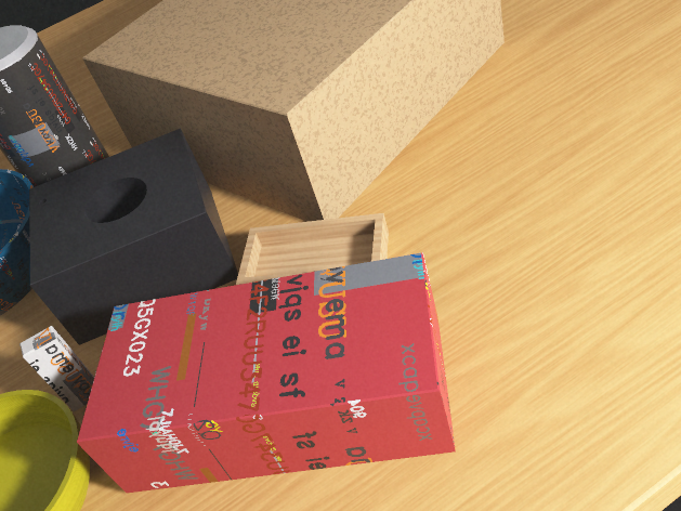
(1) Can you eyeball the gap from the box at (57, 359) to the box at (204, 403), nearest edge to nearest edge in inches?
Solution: 1
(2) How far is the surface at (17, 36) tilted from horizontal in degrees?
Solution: 0
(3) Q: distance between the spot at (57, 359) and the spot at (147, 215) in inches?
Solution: 4
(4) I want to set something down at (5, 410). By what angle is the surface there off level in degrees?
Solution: 79
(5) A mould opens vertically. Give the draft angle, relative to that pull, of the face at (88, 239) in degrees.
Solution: 90
